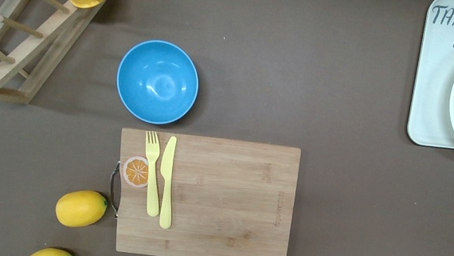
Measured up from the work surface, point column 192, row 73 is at 1.4 inches.
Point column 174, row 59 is 1.1 inches above the work surface.
